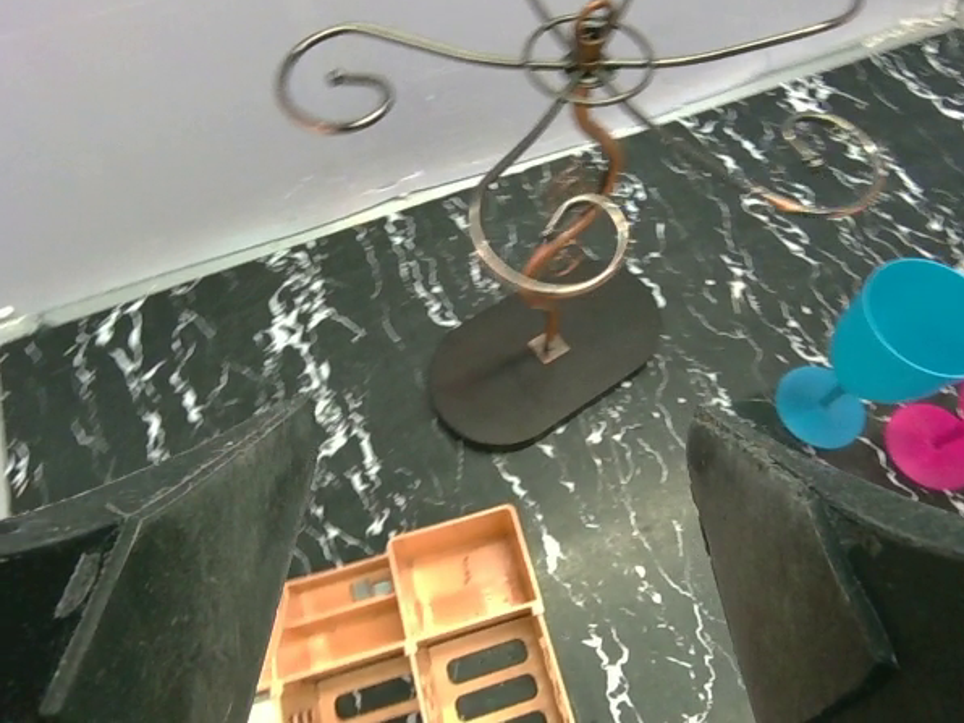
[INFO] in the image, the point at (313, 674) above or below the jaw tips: below
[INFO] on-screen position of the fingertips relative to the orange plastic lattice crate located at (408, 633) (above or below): above
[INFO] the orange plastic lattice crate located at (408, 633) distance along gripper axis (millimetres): 27
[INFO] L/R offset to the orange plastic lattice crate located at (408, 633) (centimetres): 5.7 to the left
